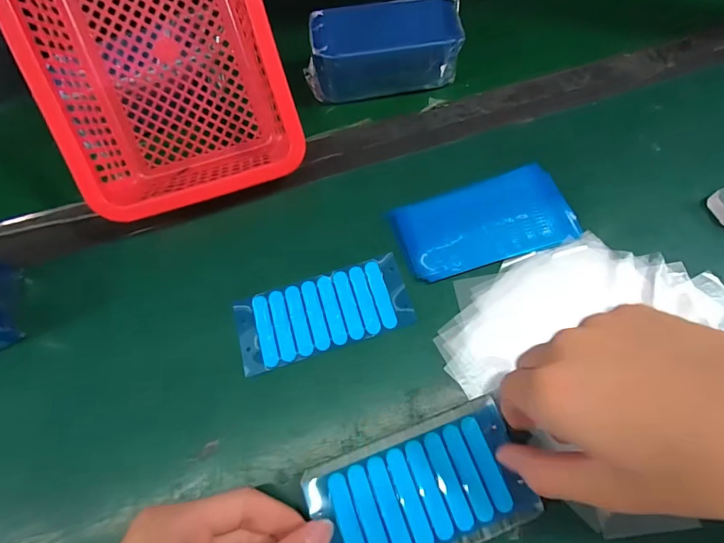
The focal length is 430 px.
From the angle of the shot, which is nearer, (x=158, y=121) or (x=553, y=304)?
(x=553, y=304)

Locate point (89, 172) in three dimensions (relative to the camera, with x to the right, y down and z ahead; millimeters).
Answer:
(-184, -68, 295)

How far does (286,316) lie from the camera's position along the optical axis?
0.985ft

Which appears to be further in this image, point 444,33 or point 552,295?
point 444,33

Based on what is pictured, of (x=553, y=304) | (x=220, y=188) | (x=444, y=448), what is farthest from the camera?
(x=220, y=188)

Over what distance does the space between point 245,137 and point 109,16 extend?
0.411 ft

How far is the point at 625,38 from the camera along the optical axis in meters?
0.45

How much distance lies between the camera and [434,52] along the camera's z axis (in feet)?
1.12

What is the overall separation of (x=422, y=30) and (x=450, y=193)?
0.457ft

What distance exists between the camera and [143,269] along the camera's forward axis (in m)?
0.34

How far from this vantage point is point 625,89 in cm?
35.4

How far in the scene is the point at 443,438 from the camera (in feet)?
0.84

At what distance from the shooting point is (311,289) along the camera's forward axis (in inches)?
12.05

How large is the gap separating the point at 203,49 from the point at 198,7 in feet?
0.10

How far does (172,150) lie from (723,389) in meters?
0.38

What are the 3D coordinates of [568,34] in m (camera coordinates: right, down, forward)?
(0.249, -0.286, 0.495)

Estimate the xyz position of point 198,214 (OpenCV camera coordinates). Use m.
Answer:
(-0.129, -0.046, 0.343)

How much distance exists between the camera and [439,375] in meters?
0.28

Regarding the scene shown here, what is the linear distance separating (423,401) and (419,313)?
5.6 centimetres

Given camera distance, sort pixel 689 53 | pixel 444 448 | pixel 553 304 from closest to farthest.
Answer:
pixel 444 448
pixel 553 304
pixel 689 53

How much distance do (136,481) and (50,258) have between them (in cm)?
17.8

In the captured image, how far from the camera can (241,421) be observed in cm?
28.4

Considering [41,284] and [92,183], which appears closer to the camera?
[92,183]
